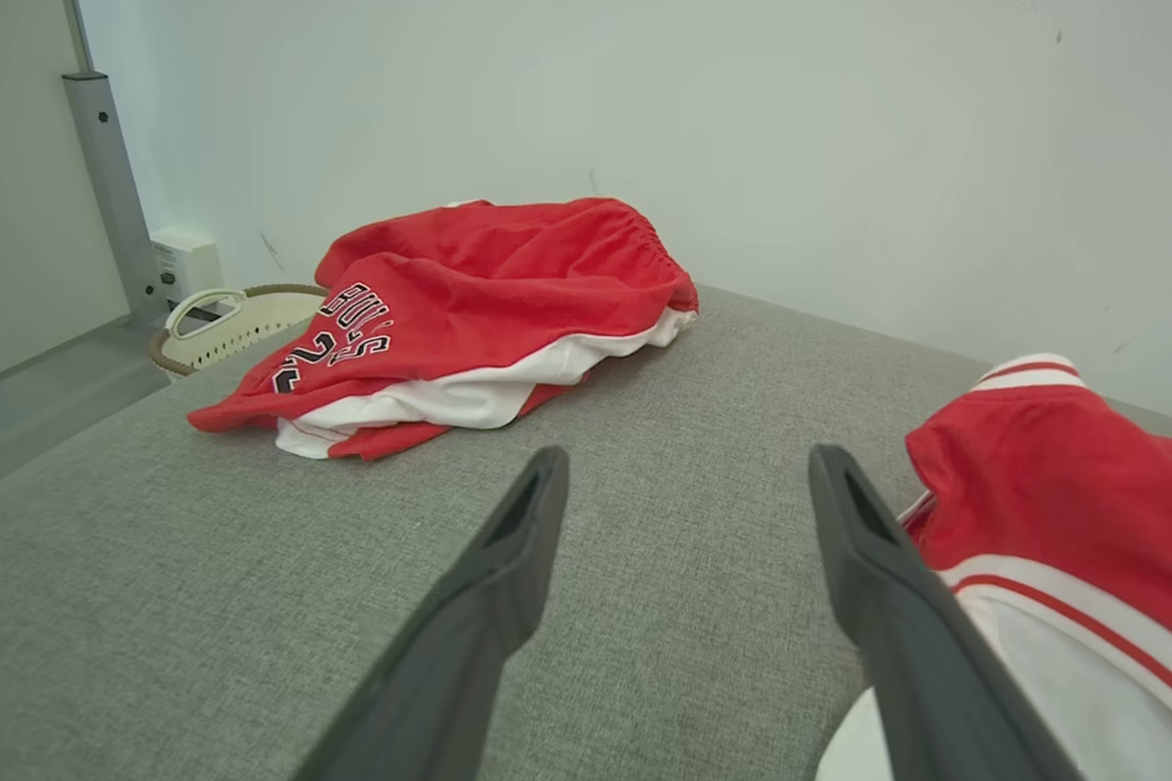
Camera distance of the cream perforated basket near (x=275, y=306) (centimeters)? 74.2 cm.
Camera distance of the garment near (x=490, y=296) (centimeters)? 28.4 cm.
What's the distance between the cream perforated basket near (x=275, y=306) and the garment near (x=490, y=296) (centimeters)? 61.4 cm.
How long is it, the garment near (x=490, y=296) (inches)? 8.6 in.
